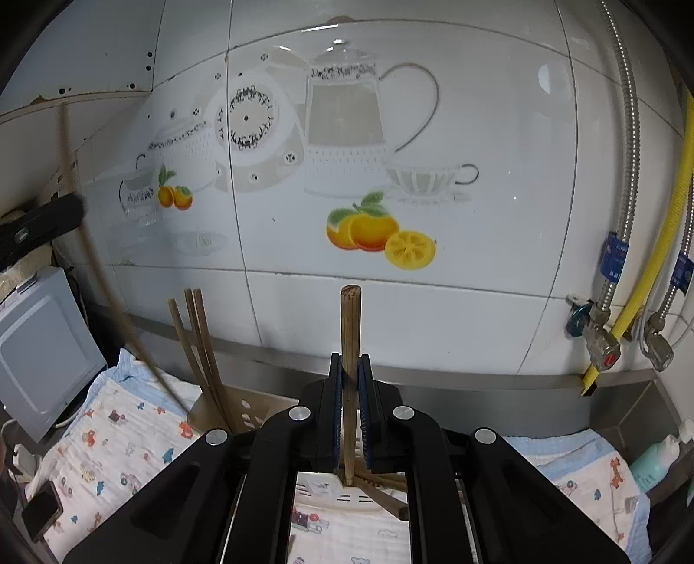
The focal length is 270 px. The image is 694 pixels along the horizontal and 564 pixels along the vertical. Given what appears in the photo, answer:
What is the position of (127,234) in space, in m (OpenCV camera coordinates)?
(-0.341, -0.095, 0.304)

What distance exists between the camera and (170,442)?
295 mm

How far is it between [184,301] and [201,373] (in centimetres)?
16.6

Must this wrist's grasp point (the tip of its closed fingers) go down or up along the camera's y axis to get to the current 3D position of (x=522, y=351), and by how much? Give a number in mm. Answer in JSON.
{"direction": "down", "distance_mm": 28}

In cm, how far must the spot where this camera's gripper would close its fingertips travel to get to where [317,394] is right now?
3.7

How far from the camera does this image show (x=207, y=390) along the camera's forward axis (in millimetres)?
224

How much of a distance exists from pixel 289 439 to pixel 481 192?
22.1 cm

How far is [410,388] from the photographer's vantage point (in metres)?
0.281

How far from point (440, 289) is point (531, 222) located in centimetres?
11.0

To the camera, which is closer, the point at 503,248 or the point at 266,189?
the point at 503,248

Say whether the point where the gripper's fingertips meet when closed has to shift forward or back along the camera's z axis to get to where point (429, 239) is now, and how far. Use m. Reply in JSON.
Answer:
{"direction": "forward", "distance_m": 0.095}

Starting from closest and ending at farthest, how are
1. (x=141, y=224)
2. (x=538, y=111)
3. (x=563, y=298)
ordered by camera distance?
(x=538, y=111)
(x=563, y=298)
(x=141, y=224)

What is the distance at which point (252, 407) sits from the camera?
24.2cm

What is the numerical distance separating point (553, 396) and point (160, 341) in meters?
0.586

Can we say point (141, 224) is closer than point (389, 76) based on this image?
No

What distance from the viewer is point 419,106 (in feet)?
0.555

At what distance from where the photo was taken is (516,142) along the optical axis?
0.162m

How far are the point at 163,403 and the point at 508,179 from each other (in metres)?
0.567

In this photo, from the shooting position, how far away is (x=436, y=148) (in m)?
0.184

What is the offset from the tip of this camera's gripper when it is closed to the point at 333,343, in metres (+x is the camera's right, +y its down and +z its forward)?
(-0.016, 0.020, 0.178)

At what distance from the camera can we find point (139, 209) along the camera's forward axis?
0.909ft

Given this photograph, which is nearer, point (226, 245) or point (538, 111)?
point (538, 111)

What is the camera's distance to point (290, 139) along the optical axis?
0.671 ft

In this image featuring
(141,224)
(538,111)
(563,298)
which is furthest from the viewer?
(141,224)

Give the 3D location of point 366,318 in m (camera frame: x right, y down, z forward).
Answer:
(0.021, 0.024, 0.280)

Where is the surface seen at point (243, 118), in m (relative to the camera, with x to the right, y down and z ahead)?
(-0.098, -0.168, 0.200)

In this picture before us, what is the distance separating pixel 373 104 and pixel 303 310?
219mm
